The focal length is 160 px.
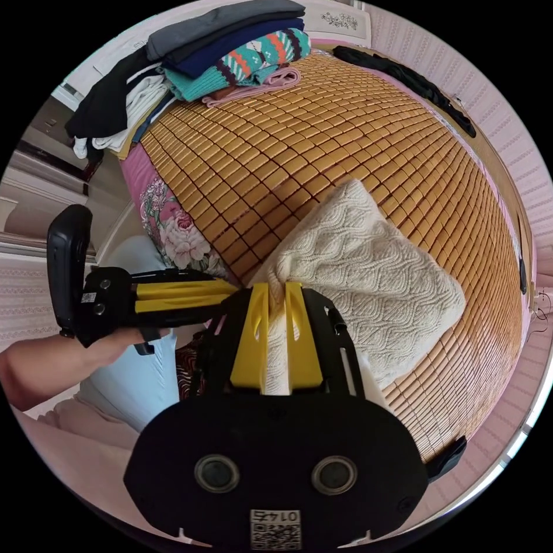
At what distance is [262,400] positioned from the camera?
45mm

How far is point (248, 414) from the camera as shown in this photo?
0.134 feet

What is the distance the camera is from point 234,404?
0.043 meters

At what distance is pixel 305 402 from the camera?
44mm

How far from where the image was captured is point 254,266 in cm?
24.7

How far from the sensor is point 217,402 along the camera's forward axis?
1.73 inches

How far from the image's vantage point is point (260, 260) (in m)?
0.246

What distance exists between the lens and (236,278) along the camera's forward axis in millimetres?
249

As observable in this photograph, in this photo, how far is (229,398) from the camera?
0.046 meters
